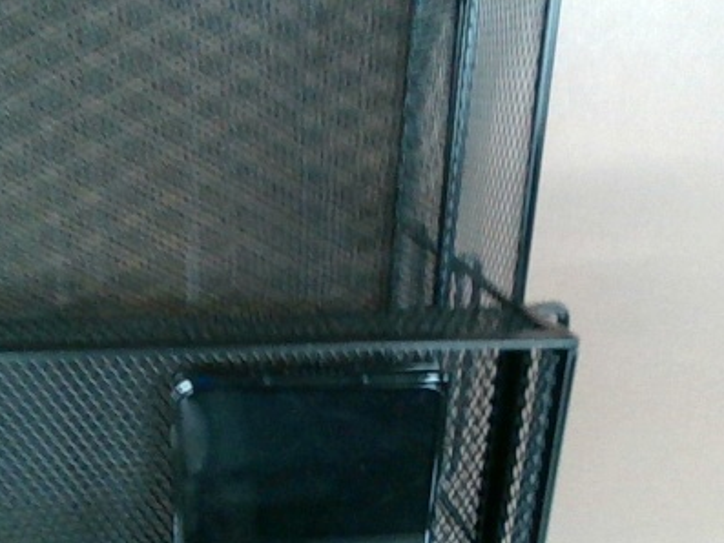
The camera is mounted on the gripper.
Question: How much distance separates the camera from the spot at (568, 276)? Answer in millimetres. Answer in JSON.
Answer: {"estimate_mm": 339}

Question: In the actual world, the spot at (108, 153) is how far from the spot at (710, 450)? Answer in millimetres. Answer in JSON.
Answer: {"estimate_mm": 342}

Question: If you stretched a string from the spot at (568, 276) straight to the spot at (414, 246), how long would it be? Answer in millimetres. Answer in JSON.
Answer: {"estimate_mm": 78}

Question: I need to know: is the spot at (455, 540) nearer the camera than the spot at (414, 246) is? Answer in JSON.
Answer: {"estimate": true}

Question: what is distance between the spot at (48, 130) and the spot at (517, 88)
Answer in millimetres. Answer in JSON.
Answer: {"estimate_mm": 179}

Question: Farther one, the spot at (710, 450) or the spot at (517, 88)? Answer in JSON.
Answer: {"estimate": "spot at (710, 450)"}

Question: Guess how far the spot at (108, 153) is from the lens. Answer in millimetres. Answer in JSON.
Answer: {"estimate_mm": 278}

